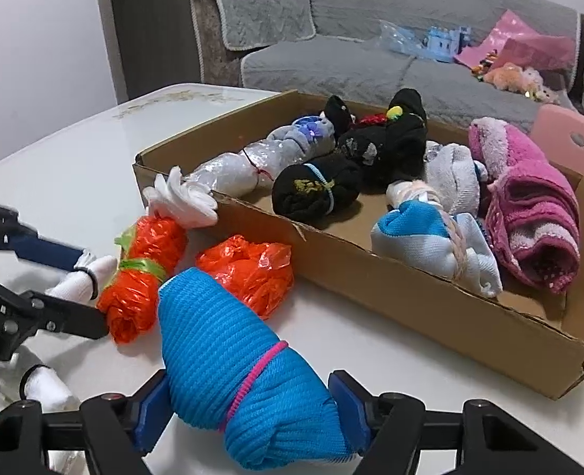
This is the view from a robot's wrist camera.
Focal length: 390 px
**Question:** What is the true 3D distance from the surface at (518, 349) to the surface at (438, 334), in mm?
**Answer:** 43 millimeters

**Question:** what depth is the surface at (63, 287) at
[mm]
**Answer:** 188 millimeters

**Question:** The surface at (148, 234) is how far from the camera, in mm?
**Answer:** 216 millimeters

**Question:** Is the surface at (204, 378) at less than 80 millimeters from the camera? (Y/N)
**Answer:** N

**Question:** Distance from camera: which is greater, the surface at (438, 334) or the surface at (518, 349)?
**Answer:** the surface at (438, 334)

